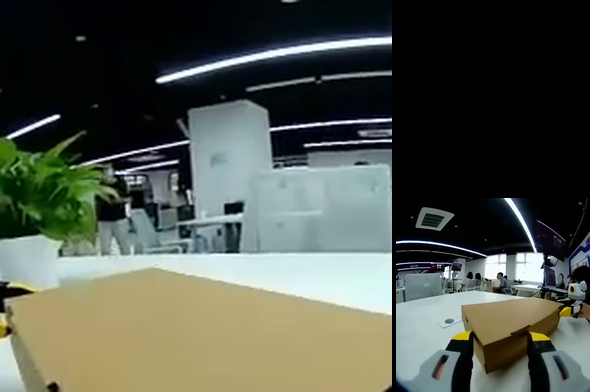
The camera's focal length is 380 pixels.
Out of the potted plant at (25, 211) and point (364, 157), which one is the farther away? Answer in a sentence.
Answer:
That's point (364, 157).
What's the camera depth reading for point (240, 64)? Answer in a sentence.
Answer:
It's roughly 173.5 inches from the lens.
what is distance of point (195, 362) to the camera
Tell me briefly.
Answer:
Close to 5.1 inches.
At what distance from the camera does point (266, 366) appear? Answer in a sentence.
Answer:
The camera is 4.8 inches from point (266, 366).
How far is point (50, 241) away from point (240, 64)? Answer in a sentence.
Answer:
It comes to 163.0 inches.
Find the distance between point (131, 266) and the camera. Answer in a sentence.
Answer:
Its depth is about 40.2 inches.
